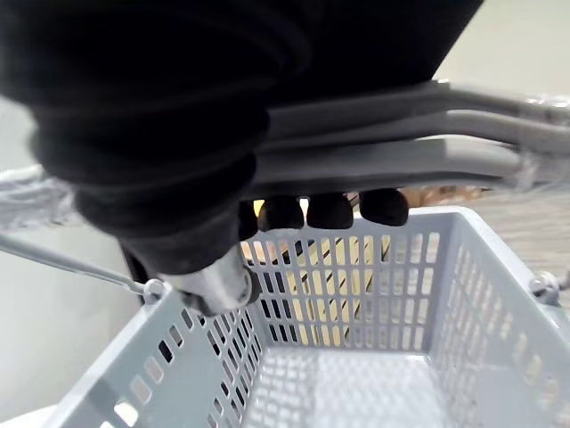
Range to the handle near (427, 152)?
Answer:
It's 7.0 centimeters away.
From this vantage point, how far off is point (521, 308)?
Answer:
Point (521, 308) sits about 16.3 centimeters away.
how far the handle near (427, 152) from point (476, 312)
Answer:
I get 21.3 centimeters.
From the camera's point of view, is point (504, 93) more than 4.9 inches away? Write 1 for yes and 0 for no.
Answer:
0
